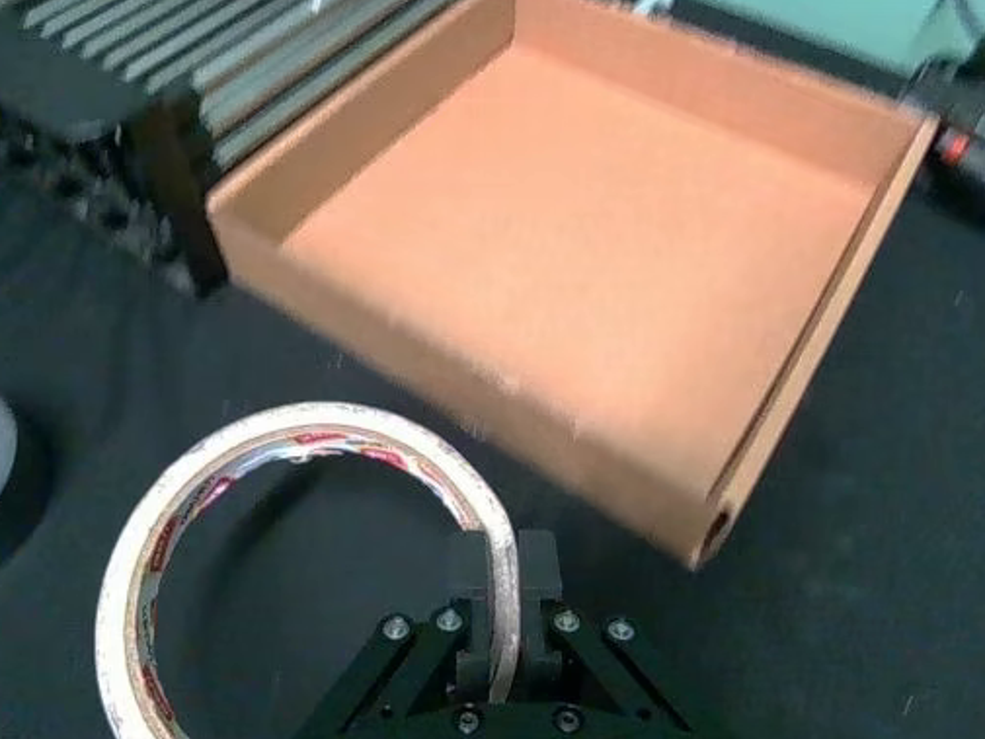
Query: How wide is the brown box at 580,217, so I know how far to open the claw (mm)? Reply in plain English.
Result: The real-world width of the brown box at 580,217 is close to 199 millimeters.
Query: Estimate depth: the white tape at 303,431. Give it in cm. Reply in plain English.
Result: Seen from the camera, the white tape at 303,431 lies at a depth of 18.9 centimeters.
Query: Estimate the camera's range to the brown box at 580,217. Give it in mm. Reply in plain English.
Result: The estimated depth of the brown box at 580,217 from the camera is 315 millimeters.
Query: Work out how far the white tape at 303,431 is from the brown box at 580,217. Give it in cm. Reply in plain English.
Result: Going straight from the white tape at 303,431 to the brown box at 580,217 covers 16.7 centimeters.
